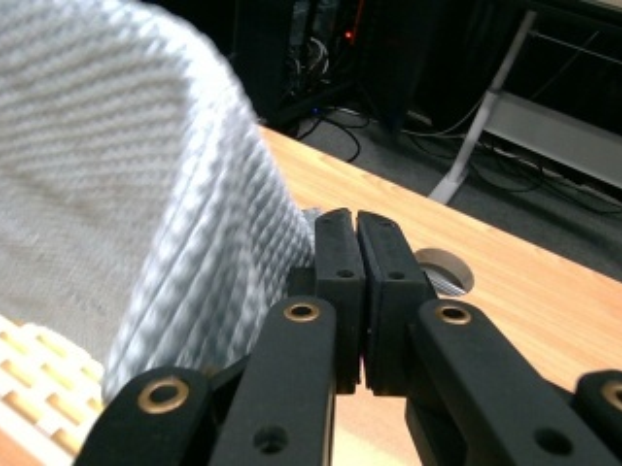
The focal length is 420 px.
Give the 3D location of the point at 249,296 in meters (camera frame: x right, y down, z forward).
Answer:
(-0.013, 0.014, 0.091)

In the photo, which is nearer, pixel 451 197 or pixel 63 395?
pixel 63 395

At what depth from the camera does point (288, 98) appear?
162.1cm

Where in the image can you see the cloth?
(70,166)

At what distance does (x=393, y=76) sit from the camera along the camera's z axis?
1.516 m

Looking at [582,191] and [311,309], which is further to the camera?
[582,191]

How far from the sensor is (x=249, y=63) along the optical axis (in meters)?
1.425

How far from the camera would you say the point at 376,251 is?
8.8 centimetres

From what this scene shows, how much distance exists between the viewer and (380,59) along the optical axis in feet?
5.451

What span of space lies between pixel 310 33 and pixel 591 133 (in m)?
1.055

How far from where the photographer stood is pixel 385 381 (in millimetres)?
80

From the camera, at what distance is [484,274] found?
0.322 meters

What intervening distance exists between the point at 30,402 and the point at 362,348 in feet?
0.604

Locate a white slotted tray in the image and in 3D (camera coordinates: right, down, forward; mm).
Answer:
(4, 366), at (-146, 64, 203)

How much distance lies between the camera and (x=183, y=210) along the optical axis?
76 mm

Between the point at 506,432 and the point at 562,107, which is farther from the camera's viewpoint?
the point at 562,107

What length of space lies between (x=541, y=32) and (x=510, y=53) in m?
0.274

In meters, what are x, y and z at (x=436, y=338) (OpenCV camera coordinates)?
(0.019, 0.016, 0.064)

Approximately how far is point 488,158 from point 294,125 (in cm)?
84.7
